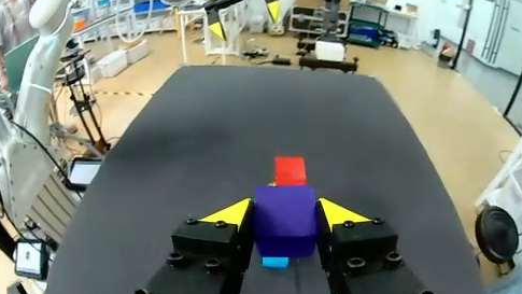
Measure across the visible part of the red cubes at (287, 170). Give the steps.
True size ≈ 3.1 cm
Endpoints: (274, 170), (305, 170)
Size in pixels = 305 − 274 = 31 px
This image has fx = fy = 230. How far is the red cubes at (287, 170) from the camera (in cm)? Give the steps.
Distance = focal length × true size ÷ size in pixels = 230 × 3.1 ÷ 31 = 23.0 cm
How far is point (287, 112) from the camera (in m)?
0.525
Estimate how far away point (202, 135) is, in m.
0.437
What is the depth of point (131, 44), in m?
2.556
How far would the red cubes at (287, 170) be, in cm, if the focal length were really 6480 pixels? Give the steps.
Distance = focal length × true size ÷ size in pixels = 6480 × 3.1 ÷ 31 = 648.0 cm
